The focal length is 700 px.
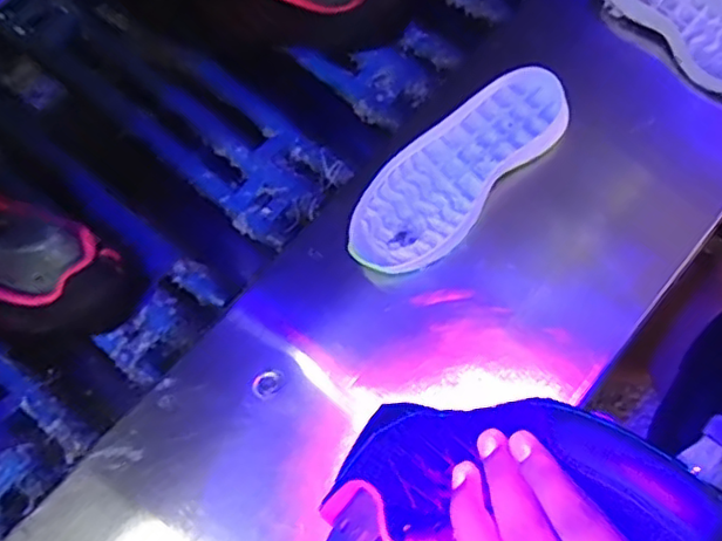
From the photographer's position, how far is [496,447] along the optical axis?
0.311m

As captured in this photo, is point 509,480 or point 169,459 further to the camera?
point 169,459

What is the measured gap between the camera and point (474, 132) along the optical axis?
54.7cm

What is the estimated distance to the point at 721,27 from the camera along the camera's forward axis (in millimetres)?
535

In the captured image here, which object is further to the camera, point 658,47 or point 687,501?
point 658,47

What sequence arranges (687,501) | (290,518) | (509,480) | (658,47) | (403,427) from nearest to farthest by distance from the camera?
(687,501), (509,480), (403,427), (290,518), (658,47)

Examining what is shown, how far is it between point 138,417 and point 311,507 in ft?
0.461

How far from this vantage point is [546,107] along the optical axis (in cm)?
53.8

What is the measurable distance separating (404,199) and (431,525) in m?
0.273

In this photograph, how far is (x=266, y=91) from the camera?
2.206 ft

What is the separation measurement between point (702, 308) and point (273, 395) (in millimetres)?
437

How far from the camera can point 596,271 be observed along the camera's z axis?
841 mm

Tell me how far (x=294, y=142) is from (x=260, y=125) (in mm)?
35

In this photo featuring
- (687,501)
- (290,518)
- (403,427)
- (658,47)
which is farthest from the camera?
(658,47)

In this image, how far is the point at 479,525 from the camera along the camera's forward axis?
0.971 feet

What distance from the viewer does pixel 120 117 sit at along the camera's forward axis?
0.668 meters

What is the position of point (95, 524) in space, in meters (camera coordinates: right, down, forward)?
(-0.169, 0.170, 0.522)

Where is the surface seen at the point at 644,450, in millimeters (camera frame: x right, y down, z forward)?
(116, 74, 270)

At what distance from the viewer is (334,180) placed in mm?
619

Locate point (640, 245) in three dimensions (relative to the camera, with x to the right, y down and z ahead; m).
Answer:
(0.343, -0.032, 0.811)

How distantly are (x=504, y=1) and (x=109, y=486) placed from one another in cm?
51.0

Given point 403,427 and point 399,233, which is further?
point 399,233

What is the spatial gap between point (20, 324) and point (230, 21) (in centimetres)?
29.7
